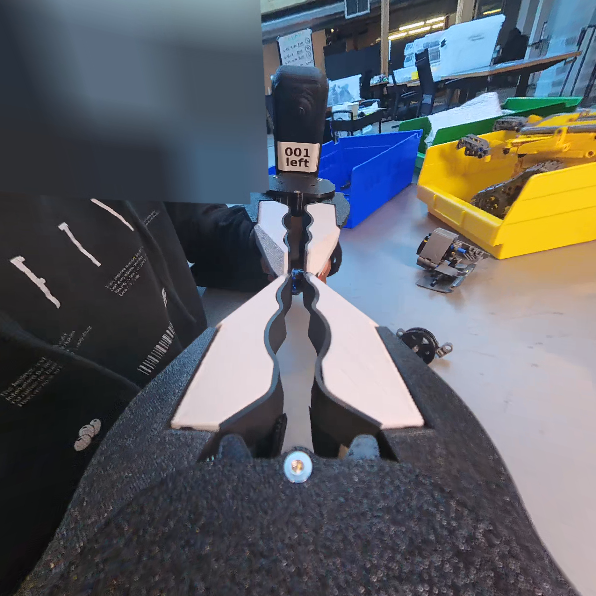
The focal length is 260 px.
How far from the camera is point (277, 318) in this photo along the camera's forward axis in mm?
100

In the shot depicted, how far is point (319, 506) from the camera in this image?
46 mm

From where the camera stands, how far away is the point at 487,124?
0.51 m

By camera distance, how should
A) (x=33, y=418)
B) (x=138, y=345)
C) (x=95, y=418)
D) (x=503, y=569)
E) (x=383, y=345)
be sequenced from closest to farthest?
(x=503, y=569) < (x=383, y=345) < (x=33, y=418) < (x=95, y=418) < (x=138, y=345)

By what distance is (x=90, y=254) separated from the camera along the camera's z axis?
0.21 metres

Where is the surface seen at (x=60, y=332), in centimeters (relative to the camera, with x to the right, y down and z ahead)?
(-15.7, 2.2, 17.2)

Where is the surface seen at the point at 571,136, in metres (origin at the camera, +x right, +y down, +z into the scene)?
(0.316, -0.187, 0.292)

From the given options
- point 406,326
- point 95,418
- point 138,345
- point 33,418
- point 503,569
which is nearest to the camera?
point 503,569

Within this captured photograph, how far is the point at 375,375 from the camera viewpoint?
0.07 m

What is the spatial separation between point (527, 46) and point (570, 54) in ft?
9.56

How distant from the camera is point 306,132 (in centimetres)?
22.8

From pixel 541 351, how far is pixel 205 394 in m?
0.27

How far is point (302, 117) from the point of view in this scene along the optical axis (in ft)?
0.71

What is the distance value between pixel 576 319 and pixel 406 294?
14.7 centimetres

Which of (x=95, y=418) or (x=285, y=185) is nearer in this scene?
(x=95, y=418)

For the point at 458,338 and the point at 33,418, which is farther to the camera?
the point at 458,338

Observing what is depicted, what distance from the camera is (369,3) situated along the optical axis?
16.309ft

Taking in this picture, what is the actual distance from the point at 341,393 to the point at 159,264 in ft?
0.91

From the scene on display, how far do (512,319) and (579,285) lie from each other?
92 millimetres

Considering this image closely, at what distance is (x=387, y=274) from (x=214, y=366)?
0.998 ft

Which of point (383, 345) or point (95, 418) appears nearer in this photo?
point (383, 345)

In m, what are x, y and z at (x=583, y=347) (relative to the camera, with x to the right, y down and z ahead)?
(0.238, 0.040, 0.210)

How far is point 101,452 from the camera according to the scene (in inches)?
2.29
